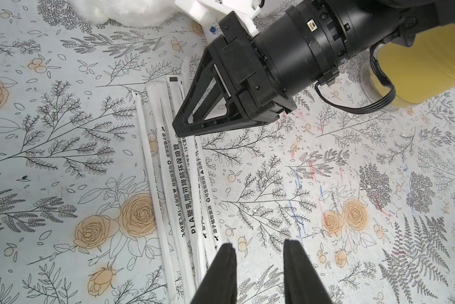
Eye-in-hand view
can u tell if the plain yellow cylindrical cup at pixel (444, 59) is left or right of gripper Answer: right
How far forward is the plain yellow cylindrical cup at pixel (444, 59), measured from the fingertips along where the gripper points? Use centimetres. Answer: 23.1 cm
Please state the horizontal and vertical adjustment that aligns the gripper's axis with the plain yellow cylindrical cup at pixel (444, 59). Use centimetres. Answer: right: 23.9 cm and up: 2.5 cm
